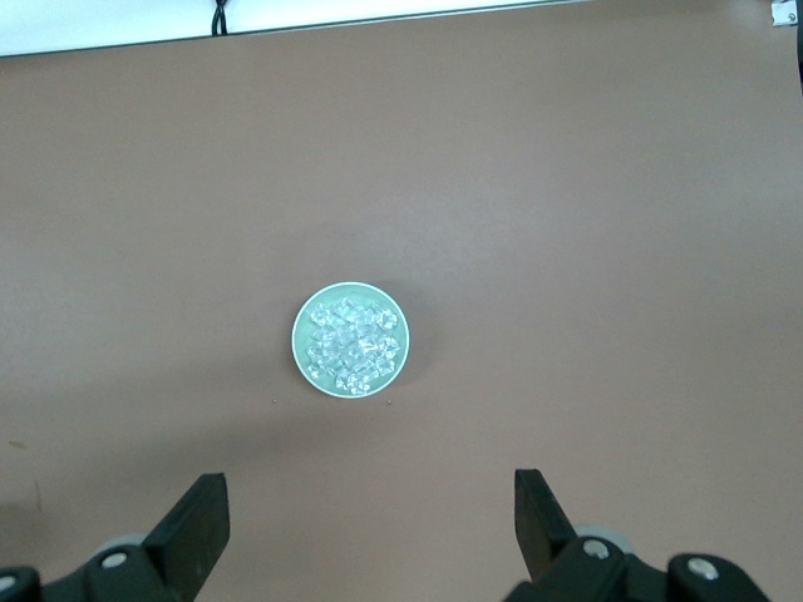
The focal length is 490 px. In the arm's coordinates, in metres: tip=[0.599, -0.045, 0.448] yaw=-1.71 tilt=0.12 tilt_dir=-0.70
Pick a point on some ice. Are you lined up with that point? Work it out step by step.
Ice: pixel (351, 341)
Going straight down, the gripper lands at: (370, 348)
Error right in the picture: about -0.021 m
Error up in the picture: about 0.008 m
Picture right, in the arm's axes = (cos(yaw), sin(yaw)) = (cos(-1.71), sin(-1.71)) = (-0.139, -0.990)
Picture up, in the arm's axes = (-sin(yaw), cos(yaw)) = (0.990, -0.139)
Move = error right * picture right + error up * picture up = -0.021 * (-0.139, -0.990) + 0.008 * (0.990, -0.139) = (0.011, 0.020) m
Target = tip + move = (0.599, -0.045) + (0.011, 0.020) = (0.610, -0.025) m
Distance to move = sqrt(0.011^2 + 0.020^2) = 0.023 m
Lined up (within 0.02 m)? 0.023 >= 0.02, so no
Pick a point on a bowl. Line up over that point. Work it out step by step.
Bowl: pixel (303, 341)
Going straight down, the gripper lands at: (370, 348)
Error right in the picture: about -0.078 m
Error up in the picture: about 0.010 m
Picture right, in the arm's axes = (cos(yaw), sin(yaw)) = (cos(-1.71), sin(-1.71)) = (-0.139, -0.990)
Picture up, in the arm's axes = (-sin(yaw), cos(yaw)) = (0.990, -0.139)
Move = error right * picture right + error up * picture up = -0.078 * (-0.139, -0.990) + 0.010 * (0.990, -0.139) = (0.021, 0.076) m
Target = tip + move = (0.599, -0.045) + (0.021, 0.076) = (0.620, 0.031) m
Distance to move = sqrt(0.021^2 + 0.076^2) = 0.079 m
Already lined up (within 0.02 m)? 0.079 >= 0.02, so no
